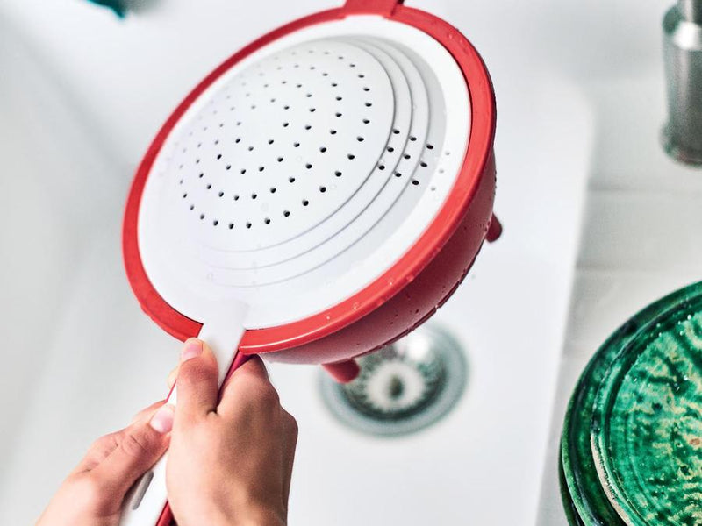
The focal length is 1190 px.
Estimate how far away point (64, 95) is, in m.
0.978
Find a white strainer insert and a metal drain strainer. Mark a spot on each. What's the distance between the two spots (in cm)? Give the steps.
White strainer insert: pixel (304, 172), depth ≈ 63.2 cm
Metal drain strainer: pixel (402, 386), depth ≈ 93.3 cm
Offset in the image plane ≈ 15.9 cm
Depth offset = 93.3 − 63.2 = 30.1 cm
Total distance = √(offset in the image plane² + depth offset²) = √(15.9² + 30.1²) = 34.0 cm
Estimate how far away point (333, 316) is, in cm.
60.9
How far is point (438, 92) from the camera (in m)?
0.662
